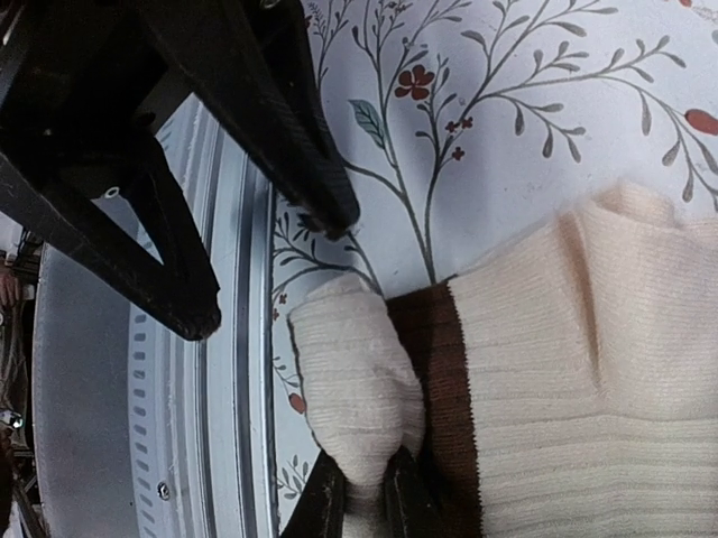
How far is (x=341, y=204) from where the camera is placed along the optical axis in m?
0.08

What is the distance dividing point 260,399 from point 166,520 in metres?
0.11

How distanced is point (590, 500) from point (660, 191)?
3.07 inches

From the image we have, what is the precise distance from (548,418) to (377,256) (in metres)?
0.07

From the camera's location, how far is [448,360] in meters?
0.09

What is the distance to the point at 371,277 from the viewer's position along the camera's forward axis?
0.12m

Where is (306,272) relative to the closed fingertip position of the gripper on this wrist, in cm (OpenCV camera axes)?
(-2.1, -5.0, 4.2)

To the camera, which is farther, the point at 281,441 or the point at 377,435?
the point at 281,441

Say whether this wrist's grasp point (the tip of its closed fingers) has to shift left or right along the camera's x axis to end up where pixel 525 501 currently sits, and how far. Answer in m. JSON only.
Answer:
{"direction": "right", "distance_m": 0.037}

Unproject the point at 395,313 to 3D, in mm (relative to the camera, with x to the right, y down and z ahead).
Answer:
(10, 13, 107)

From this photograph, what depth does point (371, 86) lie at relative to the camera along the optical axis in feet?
0.45

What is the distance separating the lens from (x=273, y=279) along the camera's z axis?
0.473 ft

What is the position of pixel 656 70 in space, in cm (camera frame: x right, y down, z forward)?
(8.7, -5.8, 7.9)

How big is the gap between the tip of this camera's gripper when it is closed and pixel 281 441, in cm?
4.7

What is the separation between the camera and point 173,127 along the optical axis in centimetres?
22.6

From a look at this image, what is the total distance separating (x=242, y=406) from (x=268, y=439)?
0.02 metres

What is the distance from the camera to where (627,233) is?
0.07 metres

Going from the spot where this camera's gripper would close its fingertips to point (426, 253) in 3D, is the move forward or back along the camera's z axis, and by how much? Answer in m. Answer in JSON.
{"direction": "forward", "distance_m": 0.018}

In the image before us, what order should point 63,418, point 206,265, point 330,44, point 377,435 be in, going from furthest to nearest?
point 63,418 → point 330,44 → point 206,265 → point 377,435

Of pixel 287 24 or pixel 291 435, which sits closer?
pixel 287 24

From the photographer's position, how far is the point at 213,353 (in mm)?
157

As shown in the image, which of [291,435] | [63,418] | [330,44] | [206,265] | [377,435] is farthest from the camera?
[63,418]

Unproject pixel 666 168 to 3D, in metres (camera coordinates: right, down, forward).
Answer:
(0.080, -0.026, 0.076)

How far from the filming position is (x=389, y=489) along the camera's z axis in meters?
0.07

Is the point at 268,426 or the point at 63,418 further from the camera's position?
the point at 63,418

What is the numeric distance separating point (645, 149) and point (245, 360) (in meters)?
0.15

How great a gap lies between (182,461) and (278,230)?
123 mm
